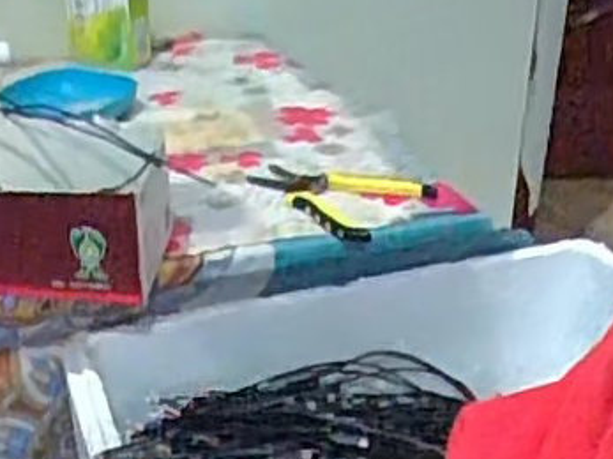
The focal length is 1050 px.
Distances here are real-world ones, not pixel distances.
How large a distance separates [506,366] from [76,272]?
46.9cm

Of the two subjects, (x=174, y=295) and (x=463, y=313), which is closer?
(x=174, y=295)

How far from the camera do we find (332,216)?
926 mm

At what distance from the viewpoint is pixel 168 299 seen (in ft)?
2.85

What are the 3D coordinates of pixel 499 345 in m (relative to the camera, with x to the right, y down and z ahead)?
(0.187, 0.114, 1.035)

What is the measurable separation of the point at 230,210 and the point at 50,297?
0.19 m

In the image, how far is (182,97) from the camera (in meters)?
1.16

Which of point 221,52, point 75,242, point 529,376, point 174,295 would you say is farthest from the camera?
point 221,52

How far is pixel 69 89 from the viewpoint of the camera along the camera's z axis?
44.29 inches

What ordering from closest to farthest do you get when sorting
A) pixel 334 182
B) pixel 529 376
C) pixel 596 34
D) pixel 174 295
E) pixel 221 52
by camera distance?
pixel 174 295, pixel 334 182, pixel 529 376, pixel 221 52, pixel 596 34

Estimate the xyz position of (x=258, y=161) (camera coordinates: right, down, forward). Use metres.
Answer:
(-0.047, -0.064, 1.010)

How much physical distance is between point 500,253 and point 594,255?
0.10 meters

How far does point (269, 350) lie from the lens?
0.94m

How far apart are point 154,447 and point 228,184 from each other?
0.955 ft

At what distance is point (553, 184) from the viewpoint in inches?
84.93

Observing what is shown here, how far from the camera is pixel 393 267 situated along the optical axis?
947mm

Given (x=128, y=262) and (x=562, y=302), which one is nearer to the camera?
(x=128, y=262)

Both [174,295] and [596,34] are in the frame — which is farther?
[596,34]

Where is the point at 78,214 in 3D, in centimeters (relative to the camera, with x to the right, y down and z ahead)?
(-16.4, -1.1, 74.5)

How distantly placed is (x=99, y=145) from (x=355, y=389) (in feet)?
1.01

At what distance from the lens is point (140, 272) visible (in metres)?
0.79

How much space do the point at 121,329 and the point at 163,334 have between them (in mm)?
38

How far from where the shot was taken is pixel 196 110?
44.06 inches
